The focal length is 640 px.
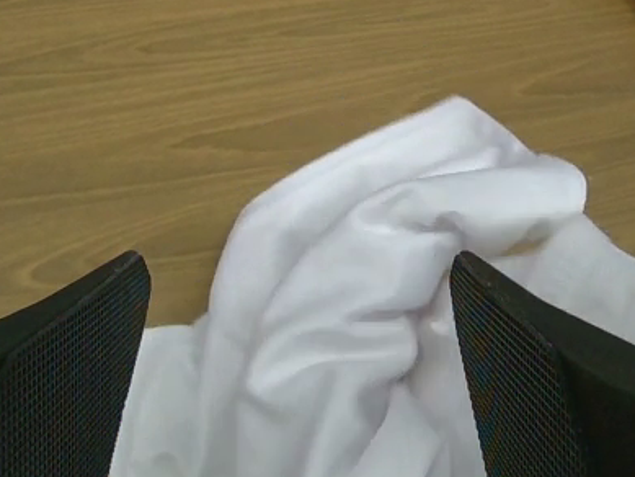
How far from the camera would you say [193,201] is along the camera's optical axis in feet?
1.452

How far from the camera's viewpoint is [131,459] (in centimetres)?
35.8

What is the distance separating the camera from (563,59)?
56.7cm

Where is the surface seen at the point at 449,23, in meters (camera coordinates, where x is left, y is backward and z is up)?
(-0.119, -0.561, 0.193)

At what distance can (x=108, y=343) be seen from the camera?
0.407ft

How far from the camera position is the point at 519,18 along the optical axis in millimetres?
581

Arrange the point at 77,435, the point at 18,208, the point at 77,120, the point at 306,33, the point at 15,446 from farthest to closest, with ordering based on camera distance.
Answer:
the point at 306,33
the point at 77,120
the point at 18,208
the point at 77,435
the point at 15,446

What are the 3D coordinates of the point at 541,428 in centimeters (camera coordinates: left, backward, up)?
(-3.1, -9.1, -2.6)

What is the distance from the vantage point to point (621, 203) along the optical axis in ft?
1.665

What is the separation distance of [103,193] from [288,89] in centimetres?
16.3

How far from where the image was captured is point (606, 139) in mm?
535

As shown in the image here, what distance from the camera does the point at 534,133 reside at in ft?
1.716

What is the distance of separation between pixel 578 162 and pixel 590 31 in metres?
0.159

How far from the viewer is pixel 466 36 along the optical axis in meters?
0.558

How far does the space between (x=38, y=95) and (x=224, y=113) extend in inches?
5.29

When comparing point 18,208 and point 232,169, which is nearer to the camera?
point 18,208

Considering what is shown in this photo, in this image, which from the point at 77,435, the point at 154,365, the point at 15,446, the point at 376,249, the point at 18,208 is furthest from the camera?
the point at 18,208

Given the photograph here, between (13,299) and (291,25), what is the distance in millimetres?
303

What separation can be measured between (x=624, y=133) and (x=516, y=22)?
141 mm

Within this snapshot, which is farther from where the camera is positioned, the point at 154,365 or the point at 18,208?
the point at 18,208

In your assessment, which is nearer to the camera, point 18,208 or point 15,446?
point 15,446

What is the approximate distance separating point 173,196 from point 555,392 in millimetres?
383

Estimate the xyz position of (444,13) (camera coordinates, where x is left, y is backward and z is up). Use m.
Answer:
(-0.116, -0.566, 0.204)
